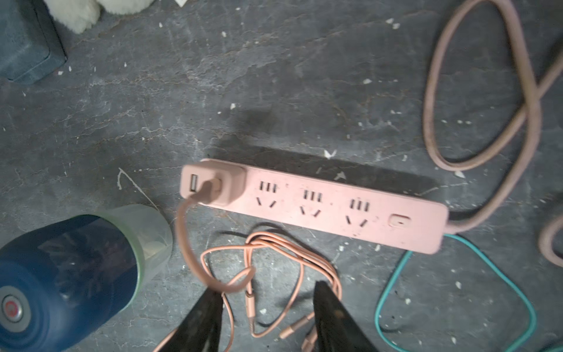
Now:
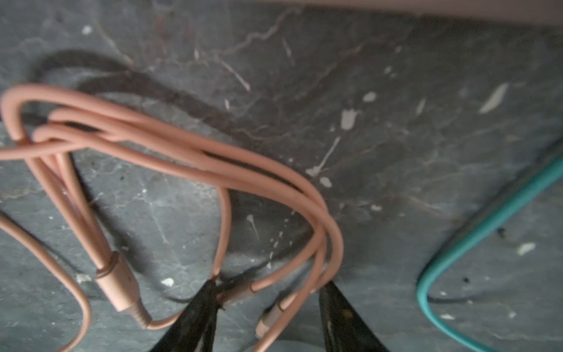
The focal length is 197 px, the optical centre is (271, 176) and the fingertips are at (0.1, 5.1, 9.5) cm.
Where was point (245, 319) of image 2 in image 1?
[295, 342]
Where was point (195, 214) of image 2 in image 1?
[288, 275]
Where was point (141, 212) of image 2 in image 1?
[267, 272]
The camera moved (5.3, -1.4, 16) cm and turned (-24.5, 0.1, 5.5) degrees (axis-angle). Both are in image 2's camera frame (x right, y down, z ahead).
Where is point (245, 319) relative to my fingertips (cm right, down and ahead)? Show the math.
Same point in image 1: (295, 342)
Lens distortion: small
Without the rotation = (295, 342) rotated by (24.5, -0.1, -5.5) degrees = (299, 229)
Parallax in y = 229 - 319 = -90 px
Pixels from centre = 229 - 176 = 53 px
Depth = (focal length · move down - pixels from centre · move ahead) / parallax = (197 · (-1.4) - 53 · 16) / (-90) = (-275.8 - 848) / (-90) = -1123.8 / (-90) = 12.5 cm
Right of the camera ≈ -1.6 cm
Down from the camera ≈ 8.5 cm
Offset = (right, down, depth) - fingertips = (-1.6, 8.5, 12.5) - (0.1, 5.1, 9.5) = (-1.7, 3.4, 3.0) cm
Between the fingers? no
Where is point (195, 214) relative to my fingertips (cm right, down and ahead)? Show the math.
Same point in image 1: (288, 275)
Lens distortion: small
Without the rotation = (288, 275) rotated by (24.5, -0.1, -5.5) degrees = (291, 182)
Parallax in x = 291 - 195 = 96 px
Pixels from centre = 291 - 271 = 20 px
Depth = (focal length · move right - pixels from centre · move ahead) / parallax = (197 · 5.3 - 20 · 16) / 96 = (1044.1 - 320) / 96 = 724.1 / 96 = 7.5 cm
Right of the camera = (x - centre x) · depth / focal length = (195 - 271) · 7.5 / 197 = -2.9 cm
Down from the camera = (y - centre y) · depth / focal length = (214 - 176) · 7.5 / 197 = 1.4 cm
Offset = (right, down, depth) - fingertips = (-2.9, 1.4, 7.5) - (0.1, 5.1, 9.5) = (-3.0, -3.7, -2.0) cm
Between the fingers? no
